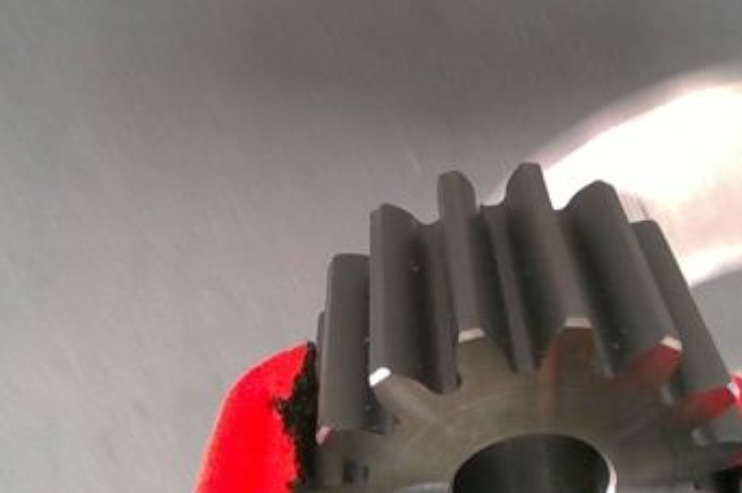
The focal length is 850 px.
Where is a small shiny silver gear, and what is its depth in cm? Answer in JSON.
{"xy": [533, 429], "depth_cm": 7.4}
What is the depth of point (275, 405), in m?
0.080
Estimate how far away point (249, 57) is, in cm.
14.0
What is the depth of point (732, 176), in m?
0.158
